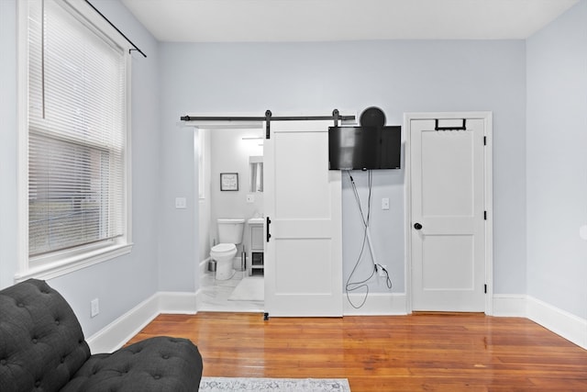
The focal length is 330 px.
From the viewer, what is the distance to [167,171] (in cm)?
360

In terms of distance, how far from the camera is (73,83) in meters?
2.29

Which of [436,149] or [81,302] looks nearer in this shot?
[81,302]

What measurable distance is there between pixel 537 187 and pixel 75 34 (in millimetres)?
4274

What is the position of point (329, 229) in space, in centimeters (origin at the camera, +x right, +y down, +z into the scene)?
(38, 35, 350)

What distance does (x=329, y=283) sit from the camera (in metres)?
3.49

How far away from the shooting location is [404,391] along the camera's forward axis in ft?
7.01

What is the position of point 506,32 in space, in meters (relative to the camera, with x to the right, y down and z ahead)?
(2.19, -1.67, 3.39)

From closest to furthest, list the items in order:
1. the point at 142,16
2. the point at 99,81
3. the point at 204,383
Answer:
the point at 204,383 < the point at 99,81 < the point at 142,16

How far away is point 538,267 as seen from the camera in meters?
3.36

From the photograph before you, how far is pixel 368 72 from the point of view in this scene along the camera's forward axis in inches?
140

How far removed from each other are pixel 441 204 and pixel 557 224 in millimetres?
1007

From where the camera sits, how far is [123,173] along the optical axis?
2.92 metres

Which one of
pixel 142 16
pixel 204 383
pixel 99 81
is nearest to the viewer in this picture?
pixel 204 383

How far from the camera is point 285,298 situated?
11.4ft

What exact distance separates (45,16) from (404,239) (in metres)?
3.48

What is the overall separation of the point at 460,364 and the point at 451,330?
0.67m

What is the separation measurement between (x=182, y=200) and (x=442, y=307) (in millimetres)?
3017

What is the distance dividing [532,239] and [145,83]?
4.26 metres

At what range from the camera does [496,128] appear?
3.53 metres

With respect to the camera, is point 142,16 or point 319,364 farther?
point 142,16

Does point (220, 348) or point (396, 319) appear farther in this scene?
point (396, 319)

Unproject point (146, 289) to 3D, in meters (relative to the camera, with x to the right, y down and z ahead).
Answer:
(-1.48, 0.94, 3.32)
